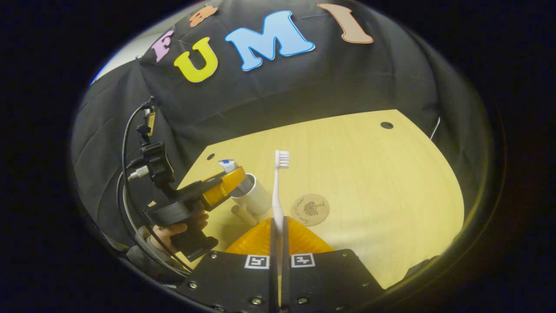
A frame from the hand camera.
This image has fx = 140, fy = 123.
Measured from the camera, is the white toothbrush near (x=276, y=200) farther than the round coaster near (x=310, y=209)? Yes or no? no
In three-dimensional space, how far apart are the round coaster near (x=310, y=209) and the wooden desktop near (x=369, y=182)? ~17.2 cm
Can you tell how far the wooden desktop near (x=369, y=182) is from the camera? ~30.0 cm
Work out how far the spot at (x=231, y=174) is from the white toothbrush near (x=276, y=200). ~11.3 cm
